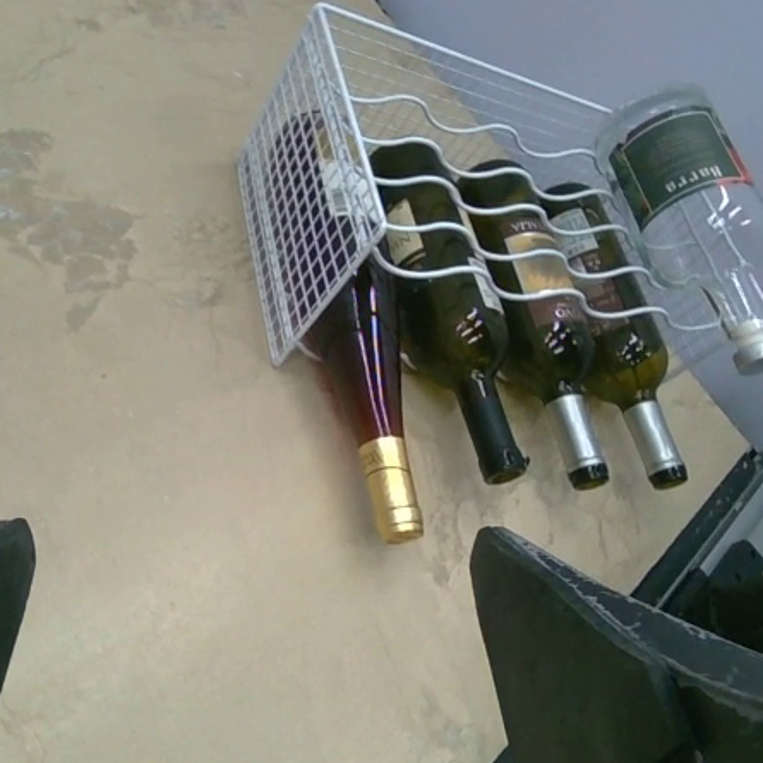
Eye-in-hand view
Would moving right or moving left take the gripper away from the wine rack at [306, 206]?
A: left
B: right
A: left
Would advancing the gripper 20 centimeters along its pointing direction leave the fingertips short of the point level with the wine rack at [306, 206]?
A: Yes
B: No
A: Yes
